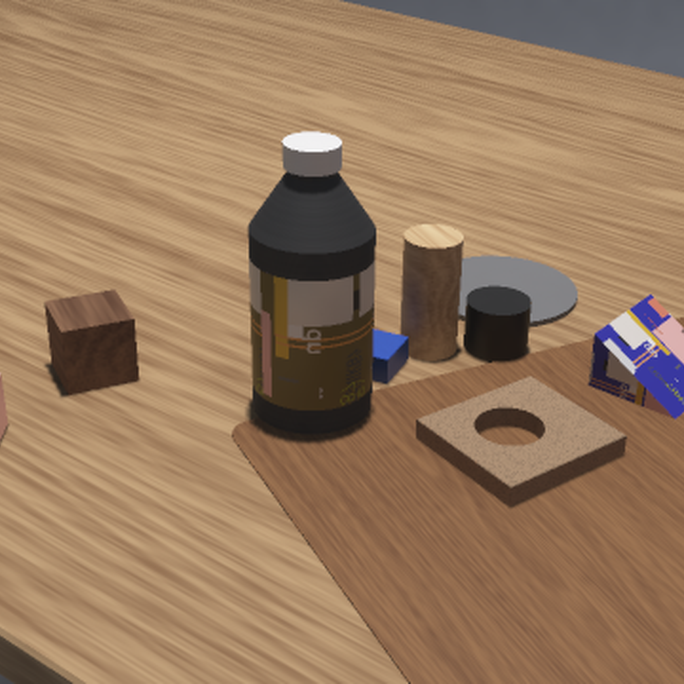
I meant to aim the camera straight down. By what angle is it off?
~61°.
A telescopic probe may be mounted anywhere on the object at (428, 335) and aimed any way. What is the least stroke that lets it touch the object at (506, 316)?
~0.4 cm.
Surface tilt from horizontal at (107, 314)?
~2°.
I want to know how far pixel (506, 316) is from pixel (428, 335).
~4.8 cm.
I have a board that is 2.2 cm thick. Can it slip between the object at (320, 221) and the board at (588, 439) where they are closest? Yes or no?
Yes.
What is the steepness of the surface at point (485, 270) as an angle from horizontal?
~0°.
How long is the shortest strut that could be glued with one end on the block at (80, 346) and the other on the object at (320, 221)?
~6.9 cm.
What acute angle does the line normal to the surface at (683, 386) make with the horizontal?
~59°.
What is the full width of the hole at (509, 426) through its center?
~3.8 cm.
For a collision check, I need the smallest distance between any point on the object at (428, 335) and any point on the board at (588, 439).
~6.1 cm.
